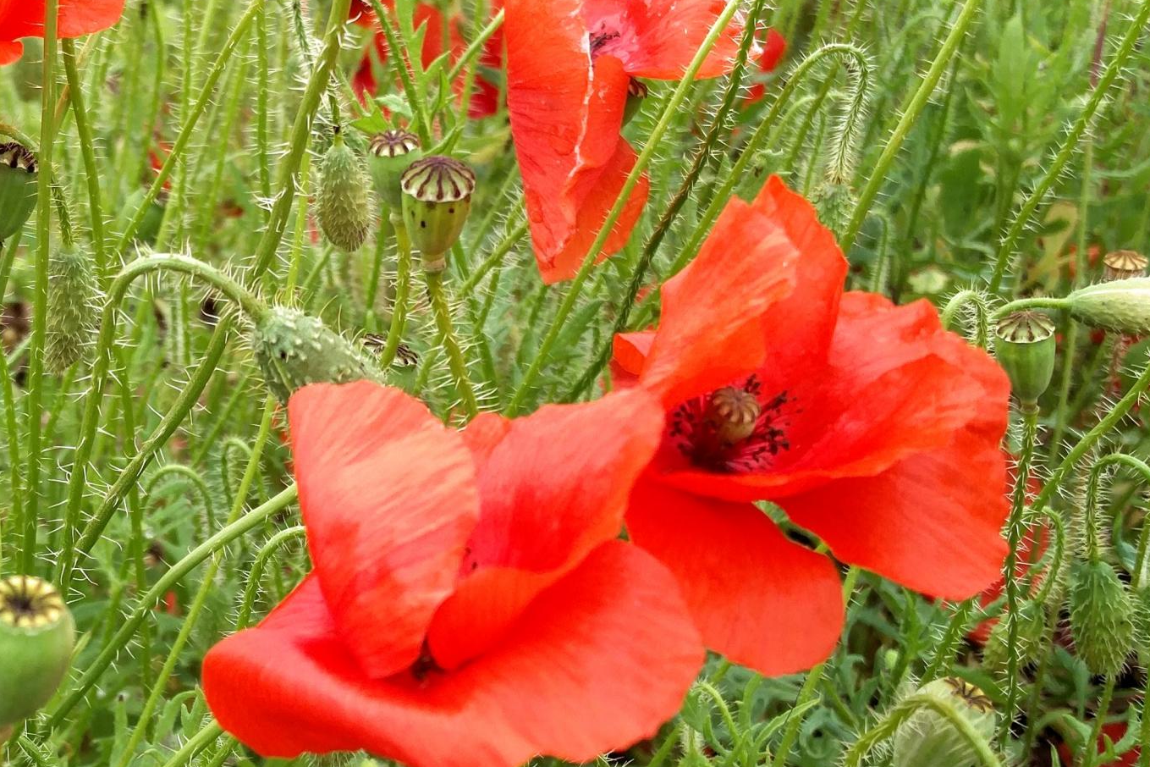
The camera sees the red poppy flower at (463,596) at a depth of 286 millimeters.
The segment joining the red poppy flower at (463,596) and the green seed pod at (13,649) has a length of 56 millimeters.
